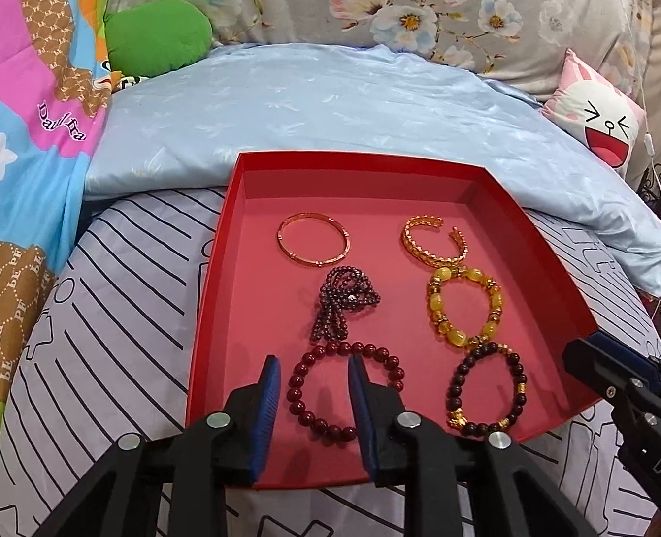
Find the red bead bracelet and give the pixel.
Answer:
(346, 392)

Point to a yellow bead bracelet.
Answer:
(465, 306)

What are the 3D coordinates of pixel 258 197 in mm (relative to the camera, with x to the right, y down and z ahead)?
(-65, -66, 268)

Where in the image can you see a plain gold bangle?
(313, 240)

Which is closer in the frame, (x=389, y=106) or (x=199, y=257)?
(x=199, y=257)

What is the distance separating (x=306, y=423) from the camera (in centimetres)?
14.2

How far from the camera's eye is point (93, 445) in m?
0.111

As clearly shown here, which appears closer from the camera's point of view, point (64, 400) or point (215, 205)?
point (64, 400)

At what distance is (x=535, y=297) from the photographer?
0.206 meters

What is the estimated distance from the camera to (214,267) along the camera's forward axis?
0.499ft

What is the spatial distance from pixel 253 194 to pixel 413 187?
152 mm

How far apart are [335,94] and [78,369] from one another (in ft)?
1.552

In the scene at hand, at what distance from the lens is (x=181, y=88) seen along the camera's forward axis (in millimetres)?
442

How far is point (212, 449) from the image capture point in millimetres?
62

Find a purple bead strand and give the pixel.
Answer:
[347, 303]

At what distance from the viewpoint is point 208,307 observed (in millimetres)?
138

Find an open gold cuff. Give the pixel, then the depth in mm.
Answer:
[435,245], 249 mm

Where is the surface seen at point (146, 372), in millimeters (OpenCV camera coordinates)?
(-110, 62, 150)

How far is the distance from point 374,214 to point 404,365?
14.3cm

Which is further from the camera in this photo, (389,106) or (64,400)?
(389,106)

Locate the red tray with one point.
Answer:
[234, 240]

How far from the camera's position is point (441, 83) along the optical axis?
2.143 feet

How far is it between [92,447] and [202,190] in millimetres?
243
